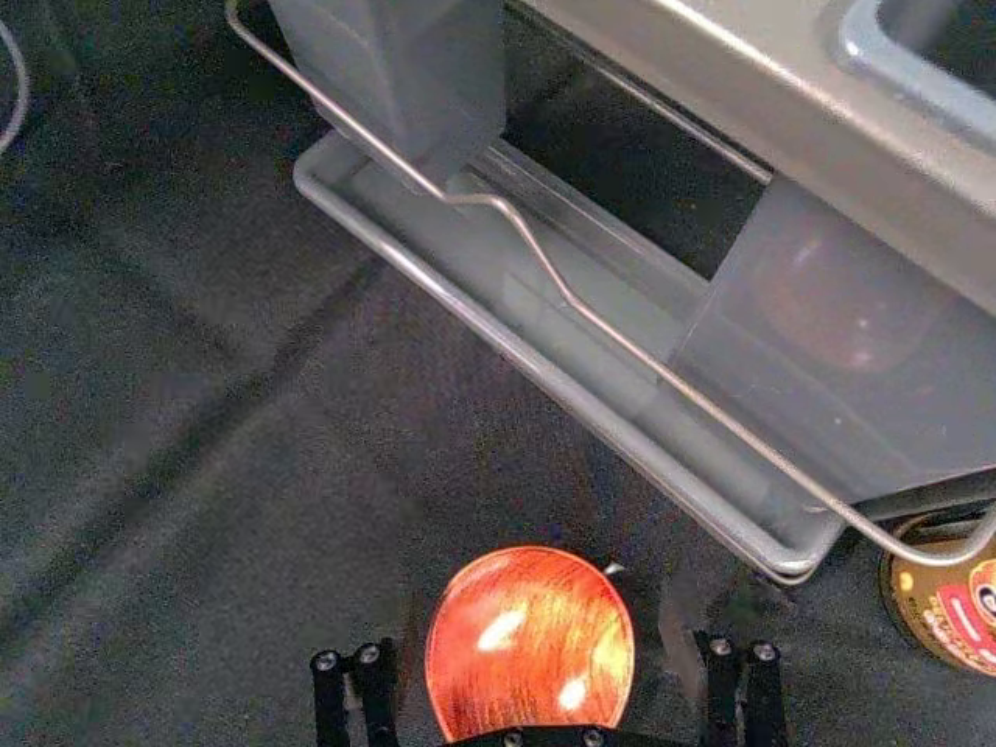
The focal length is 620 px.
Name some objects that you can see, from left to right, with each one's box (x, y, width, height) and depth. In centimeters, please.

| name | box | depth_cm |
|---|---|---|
| metal dish rack | [226, 0, 770, 585] | 24.4 |
| translucent plastic container | [271, 0, 235, 182] | 16.2 |
| clear plastic tray | [296, 134, 547, 448] | 23.5 |
| translucent plastic container | [672, 179, 324, 324] | 11.1 |

